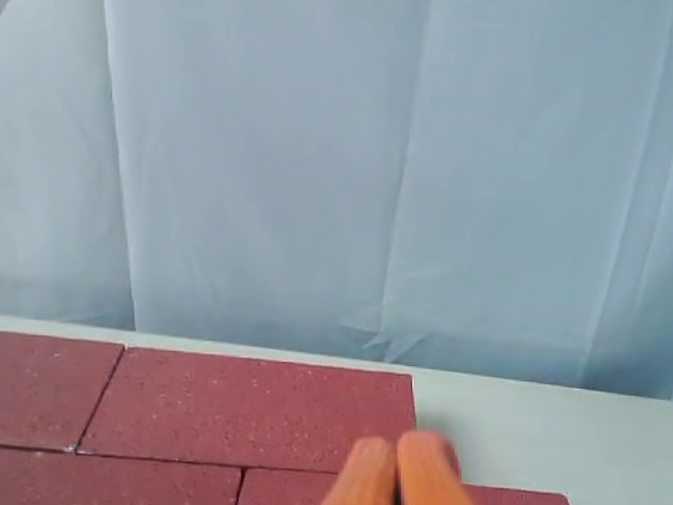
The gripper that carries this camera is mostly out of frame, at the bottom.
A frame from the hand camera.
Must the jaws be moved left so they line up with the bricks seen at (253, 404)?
yes
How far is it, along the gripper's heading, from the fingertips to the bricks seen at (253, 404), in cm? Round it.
~38 cm
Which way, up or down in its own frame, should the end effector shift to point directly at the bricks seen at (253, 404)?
down
